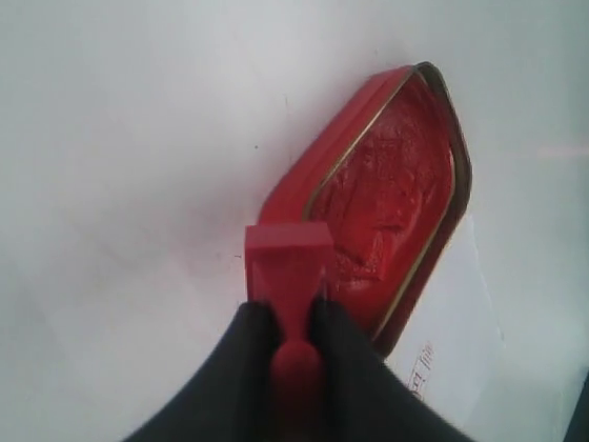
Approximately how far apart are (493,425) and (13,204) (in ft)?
1.10

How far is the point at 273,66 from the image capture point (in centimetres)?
20.0

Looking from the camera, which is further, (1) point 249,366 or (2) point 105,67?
(2) point 105,67

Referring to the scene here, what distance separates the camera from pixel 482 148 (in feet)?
1.11

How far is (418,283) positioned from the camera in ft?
0.81

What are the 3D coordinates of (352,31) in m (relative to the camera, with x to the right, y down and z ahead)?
(0.027, -0.087, 0.236)

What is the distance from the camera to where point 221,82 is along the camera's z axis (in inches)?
7.18

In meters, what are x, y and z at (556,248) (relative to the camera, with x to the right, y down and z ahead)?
(0.228, 0.024, 0.462)

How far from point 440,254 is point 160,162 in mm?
150

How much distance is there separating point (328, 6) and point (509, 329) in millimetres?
271

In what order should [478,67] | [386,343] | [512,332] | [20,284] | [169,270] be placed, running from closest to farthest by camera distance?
1. [20,284]
2. [169,270]
3. [386,343]
4. [478,67]
5. [512,332]

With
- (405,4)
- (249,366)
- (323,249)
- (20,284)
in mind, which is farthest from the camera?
(405,4)

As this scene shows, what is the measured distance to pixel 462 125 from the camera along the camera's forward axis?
31.8 centimetres

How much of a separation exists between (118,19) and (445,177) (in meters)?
0.18

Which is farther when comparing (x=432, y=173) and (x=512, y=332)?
(x=512, y=332)

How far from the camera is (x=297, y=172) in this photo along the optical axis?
0.668ft

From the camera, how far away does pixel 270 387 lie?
99 millimetres

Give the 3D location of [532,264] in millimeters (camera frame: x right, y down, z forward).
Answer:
(187, 34, 416)

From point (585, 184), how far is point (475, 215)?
262mm

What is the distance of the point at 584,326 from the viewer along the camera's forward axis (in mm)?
528

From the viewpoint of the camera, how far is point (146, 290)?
0.16m

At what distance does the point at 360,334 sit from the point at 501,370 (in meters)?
0.31

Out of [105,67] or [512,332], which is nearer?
[105,67]
